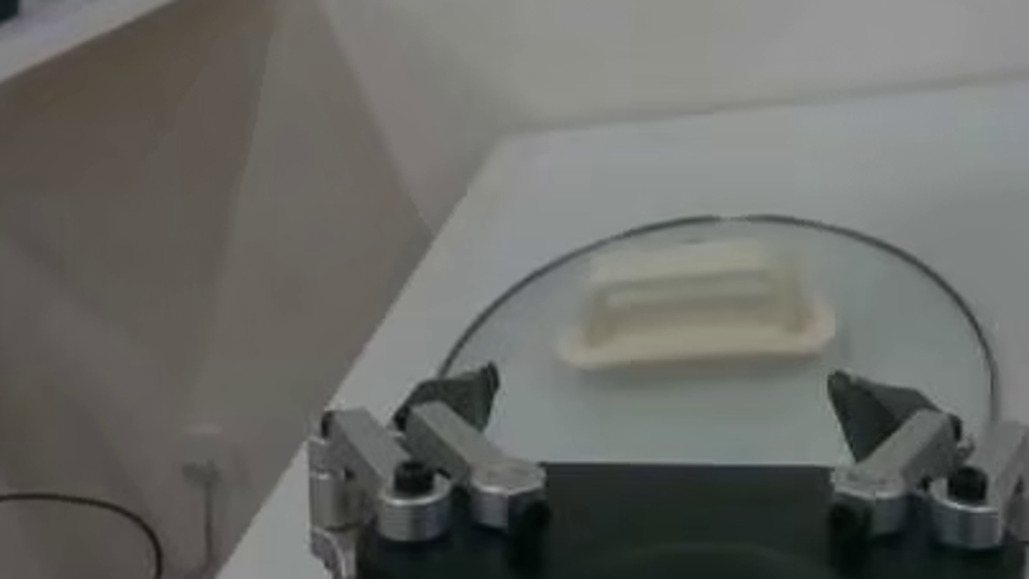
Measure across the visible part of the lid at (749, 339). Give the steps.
Actual size: about 28.0 cm
Edges: (469, 335), (984, 344)
Size in the image = sqrt((984 - 469)^2 + (344 - 335)^2) = 515 px
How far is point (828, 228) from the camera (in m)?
0.519
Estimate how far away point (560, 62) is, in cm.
72.8
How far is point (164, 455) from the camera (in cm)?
103.7
